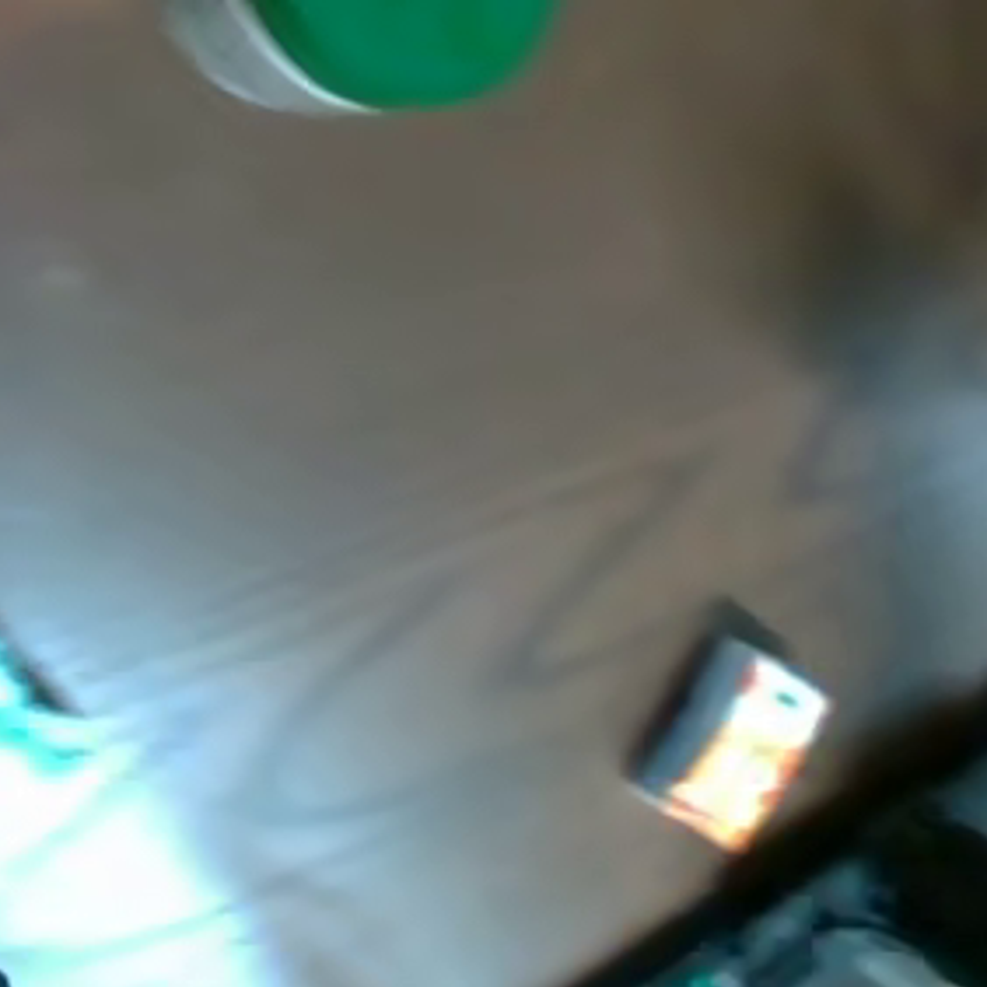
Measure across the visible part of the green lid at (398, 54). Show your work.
Physical size: about 5.0 cm
Opposite edges: (288, 54), (530, 54)
Size in pixels = 530 - 288 = 242 px
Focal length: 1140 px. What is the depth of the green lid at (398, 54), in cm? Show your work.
Depth = focal length * physical size / size in pixels = 1140 * 5.0 / 242 = 23.6 cm
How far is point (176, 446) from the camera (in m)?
0.308
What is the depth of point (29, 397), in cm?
28.4
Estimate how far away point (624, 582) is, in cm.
41.2
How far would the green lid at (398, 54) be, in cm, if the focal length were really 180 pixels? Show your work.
Depth = focal length * physical size / size in pixels = 180 * 5.0 / 242 = 3.7 cm
